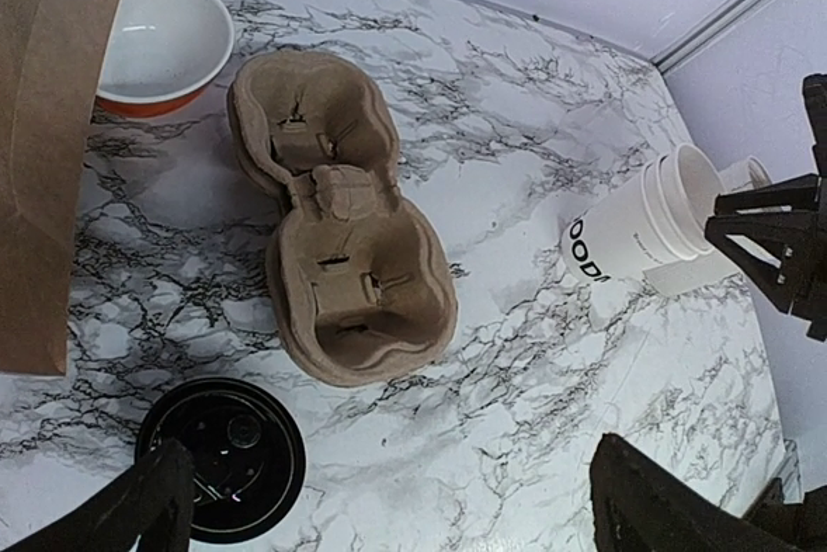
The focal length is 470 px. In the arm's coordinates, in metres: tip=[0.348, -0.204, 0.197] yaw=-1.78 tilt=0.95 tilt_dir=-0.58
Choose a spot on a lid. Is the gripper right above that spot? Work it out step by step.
Lid: at (242, 438)
Spot straight below the gripper: (252, 441)
Gap right in the picture ≈ -0.006 m
Gap up in the picture ≈ 0.002 m
Picture right, in the arm's axes = (cos(yaw), sin(yaw)) = (cos(-1.78), sin(-1.78)) = (-0.208, -0.978)
Picture up, in the arm's axes = (-sin(yaw), cos(yaw)) = (0.978, -0.208)
Move = gap right × picture right + gap up × picture up = -0.006 × (-0.208, -0.978) + 0.002 × (0.978, -0.208) = (0.003, 0.005) m
Goal = tip + move = (0.348, -0.204) + (0.003, 0.005) = (0.351, -0.199) m
Distance to move = √(0.003² + 0.005²) = 0.006 m
Lined up (within 0.02 m)? 0.006 < 0.02, so yes
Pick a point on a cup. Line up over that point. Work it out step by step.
Cup: at (647, 225)
Spot straight below the gripper: (252, 441)
Gap right in the picture ≈ 0.266 m
Gap up in the picture ≈ 0.142 m
Picture right, in the arm's axes = (cos(yaw), sin(yaw)) = (cos(-1.78), sin(-1.78)) = (-0.208, -0.978)
Picture up, in the arm's axes = (-sin(yaw), cos(yaw)) = (0.978, -0.208)
Move = gap right × picture right + gap up × picture up = 0.266 × (-0.208, -0.978) + 0.142 × (0.978, -0.208) = (0.084, -0.290) m
Goal = tip + move = (0.348, -0.204) + (0.084, -0.290) = (0.432, -0.494) m
Distance to move = √(0.084² + (-0.290)²) = 0.302 m
Already lined up (within 0.02 m)? 0.302 ≥ 0.02, so no
